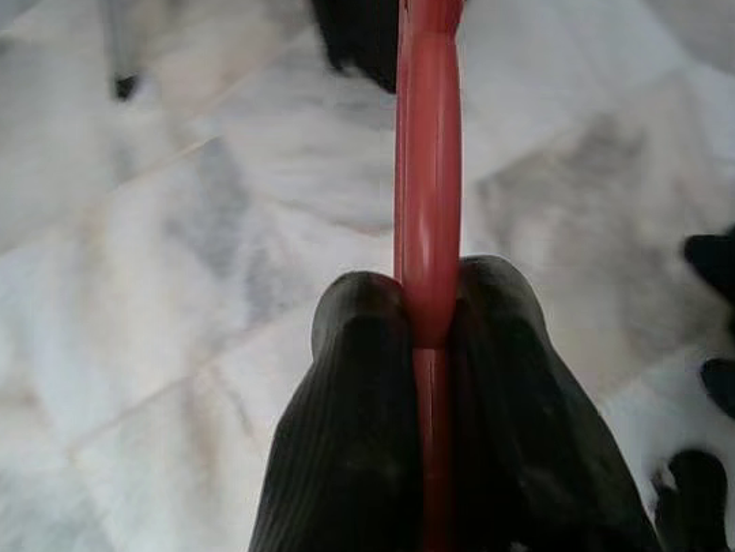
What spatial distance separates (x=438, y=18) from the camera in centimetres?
8.5

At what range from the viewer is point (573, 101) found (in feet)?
2.513

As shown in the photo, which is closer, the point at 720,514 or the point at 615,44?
the point at 720,514

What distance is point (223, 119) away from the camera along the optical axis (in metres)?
0.782

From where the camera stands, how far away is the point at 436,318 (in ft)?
0.265

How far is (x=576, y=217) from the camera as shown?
0.709 meters

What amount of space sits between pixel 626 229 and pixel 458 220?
0.706m

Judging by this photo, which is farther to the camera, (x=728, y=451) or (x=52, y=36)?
(x=52, y=36)

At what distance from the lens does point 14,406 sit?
0.708 metres

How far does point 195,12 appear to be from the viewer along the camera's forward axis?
0.821 metres

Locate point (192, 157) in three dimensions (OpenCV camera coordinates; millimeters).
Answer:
(-245, -166, 770)

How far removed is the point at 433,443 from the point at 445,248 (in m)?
0.028

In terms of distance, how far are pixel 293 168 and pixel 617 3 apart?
0.545 metres

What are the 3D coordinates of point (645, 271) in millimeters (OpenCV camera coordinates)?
(356, -5, 689)

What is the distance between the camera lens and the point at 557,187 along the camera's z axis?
72.4cm

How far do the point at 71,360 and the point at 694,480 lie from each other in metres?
0.769

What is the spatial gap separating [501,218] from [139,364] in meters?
0.499

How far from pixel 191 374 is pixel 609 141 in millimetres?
641

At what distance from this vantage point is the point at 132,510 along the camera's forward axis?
26.91 inches

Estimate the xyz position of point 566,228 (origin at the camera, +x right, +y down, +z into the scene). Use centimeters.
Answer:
(25.9, -6.2, 70.4)
